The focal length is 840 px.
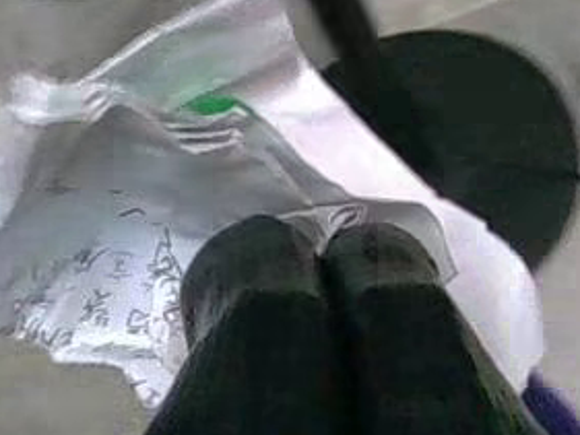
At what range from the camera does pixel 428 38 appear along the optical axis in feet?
2.567

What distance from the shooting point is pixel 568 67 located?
74.6cm

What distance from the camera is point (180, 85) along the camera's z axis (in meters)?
0.105

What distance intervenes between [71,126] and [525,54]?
71.9cm

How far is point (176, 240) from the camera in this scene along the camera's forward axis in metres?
0.110

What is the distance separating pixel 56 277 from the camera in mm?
108

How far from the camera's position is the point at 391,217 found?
11.1cm

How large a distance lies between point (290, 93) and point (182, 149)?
0.019 m

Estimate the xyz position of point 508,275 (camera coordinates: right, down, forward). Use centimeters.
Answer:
(3.1, 0.8, 12.1)

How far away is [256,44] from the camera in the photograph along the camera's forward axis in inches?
4.21

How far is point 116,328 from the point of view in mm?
114

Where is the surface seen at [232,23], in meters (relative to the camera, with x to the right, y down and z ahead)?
(-0.007, -0.024, 0.105)

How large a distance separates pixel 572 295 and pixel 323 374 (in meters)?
0.656

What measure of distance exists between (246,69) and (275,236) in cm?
2.8

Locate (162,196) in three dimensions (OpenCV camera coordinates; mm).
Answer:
(-16, -3, 106)

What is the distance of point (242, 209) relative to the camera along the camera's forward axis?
10.8cm
